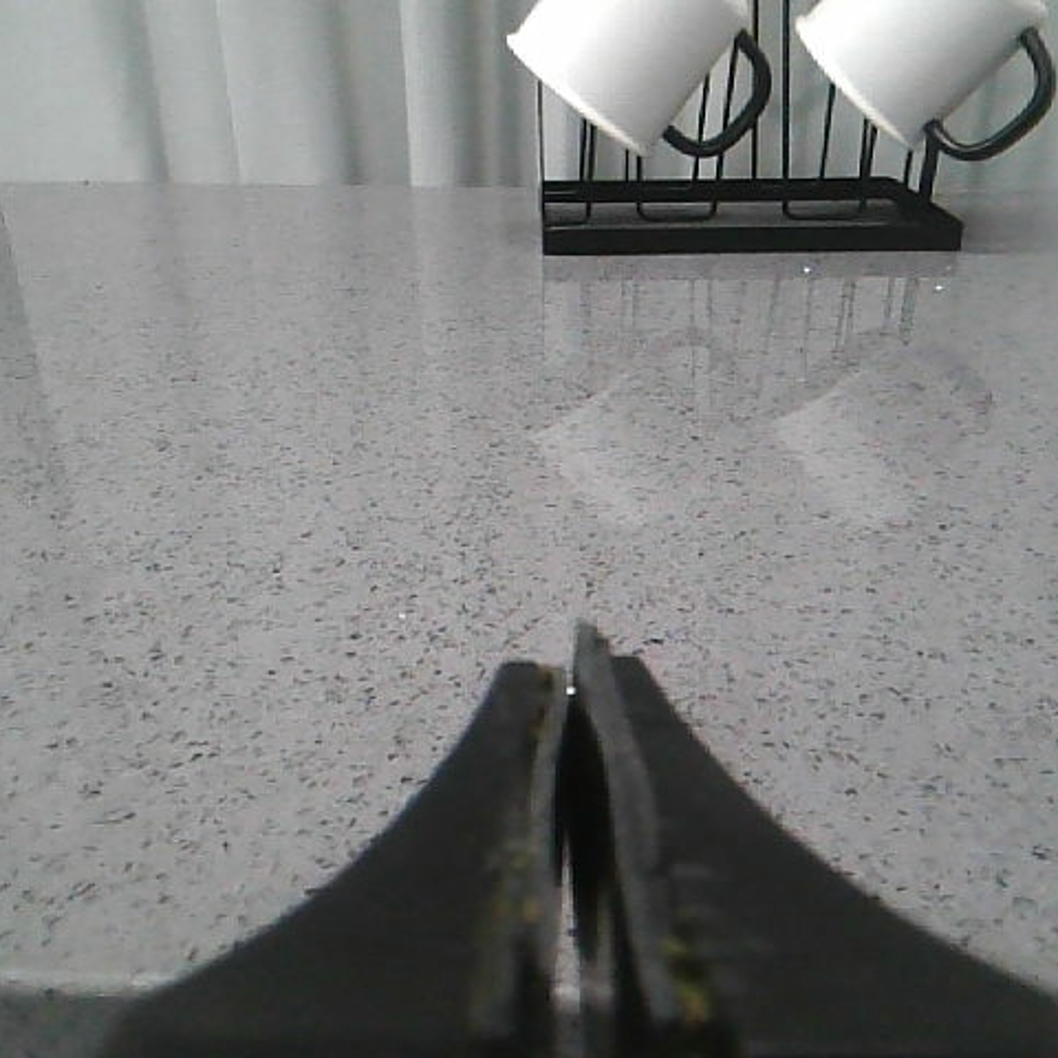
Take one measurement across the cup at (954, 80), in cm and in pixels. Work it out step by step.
Physical span ≈ 10.5 cm
Edge pixels: (832, 80), (1054, 80)
Span in pixels = 1054 - 832 = 222 px
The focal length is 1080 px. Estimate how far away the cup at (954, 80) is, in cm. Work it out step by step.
Depth = focal length · physical span / span in pixels = 1080 · 10.5 / 222 = 51.1 cm
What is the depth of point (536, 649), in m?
0.26
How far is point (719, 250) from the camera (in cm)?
58.4
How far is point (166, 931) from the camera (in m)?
0.19
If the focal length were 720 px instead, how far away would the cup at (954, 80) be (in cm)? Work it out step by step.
Depth = focal length · physical span / span in pixels = 720 · 10.5 / 222 = 34.1 cm
